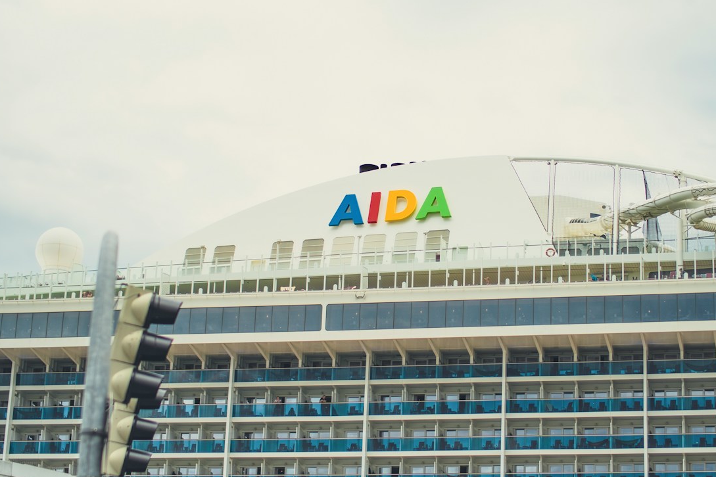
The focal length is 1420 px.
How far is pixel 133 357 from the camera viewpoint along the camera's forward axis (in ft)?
53.5

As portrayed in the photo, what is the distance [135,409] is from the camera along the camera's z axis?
53.4ft

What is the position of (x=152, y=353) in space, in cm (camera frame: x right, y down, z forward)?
(-236, 132, 1637)

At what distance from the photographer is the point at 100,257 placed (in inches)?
671

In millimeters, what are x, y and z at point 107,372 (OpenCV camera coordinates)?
(-2883, 1541, 16437)

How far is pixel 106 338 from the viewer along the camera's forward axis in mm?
16148

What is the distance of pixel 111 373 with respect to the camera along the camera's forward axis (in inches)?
648

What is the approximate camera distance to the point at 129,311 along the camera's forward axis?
16544mm

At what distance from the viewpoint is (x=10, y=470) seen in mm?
37715

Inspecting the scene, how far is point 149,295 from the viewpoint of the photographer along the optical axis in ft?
53.6

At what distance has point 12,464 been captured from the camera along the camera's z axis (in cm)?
3781

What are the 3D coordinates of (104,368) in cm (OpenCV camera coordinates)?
(-286, 147, 1612)
